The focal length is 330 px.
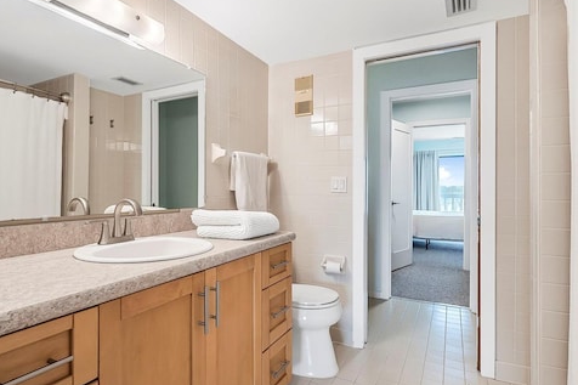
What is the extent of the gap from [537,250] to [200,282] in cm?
137

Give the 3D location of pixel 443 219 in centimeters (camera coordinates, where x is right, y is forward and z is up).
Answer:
(257, 575, -46)

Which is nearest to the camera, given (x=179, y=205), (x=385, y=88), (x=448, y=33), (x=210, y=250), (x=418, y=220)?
(x=210, y=250)

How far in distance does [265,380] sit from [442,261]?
419 cm

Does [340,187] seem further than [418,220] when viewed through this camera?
No

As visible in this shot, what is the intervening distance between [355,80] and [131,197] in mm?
1677

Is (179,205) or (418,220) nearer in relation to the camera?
(179,205)

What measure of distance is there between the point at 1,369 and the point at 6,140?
2.64 feet

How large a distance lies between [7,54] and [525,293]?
2.65 metres

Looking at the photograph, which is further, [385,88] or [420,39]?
[385,88]

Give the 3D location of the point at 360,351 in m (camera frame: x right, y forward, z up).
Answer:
(0.47, 2.26, -1.08)

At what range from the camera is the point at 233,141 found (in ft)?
7.23

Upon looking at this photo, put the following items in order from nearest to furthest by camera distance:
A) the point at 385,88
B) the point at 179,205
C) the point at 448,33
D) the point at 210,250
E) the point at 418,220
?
1. the point at 210,250
2. the point at 179,205
3. the point at 448,33
4. the point at 385,88
5. the point at 418,220

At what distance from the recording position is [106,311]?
0.78m

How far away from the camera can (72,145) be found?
1285 mm

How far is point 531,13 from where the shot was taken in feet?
5.36

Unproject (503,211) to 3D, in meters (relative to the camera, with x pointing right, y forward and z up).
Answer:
(1.24, 2.02, -0.12)

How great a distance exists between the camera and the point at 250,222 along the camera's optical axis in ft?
4.85

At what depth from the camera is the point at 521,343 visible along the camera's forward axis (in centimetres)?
195

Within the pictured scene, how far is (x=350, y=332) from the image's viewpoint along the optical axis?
7.78ft

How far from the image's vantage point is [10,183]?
3.52 ft

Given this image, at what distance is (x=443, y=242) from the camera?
6.60 metres

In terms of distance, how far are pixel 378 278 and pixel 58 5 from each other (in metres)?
3.16
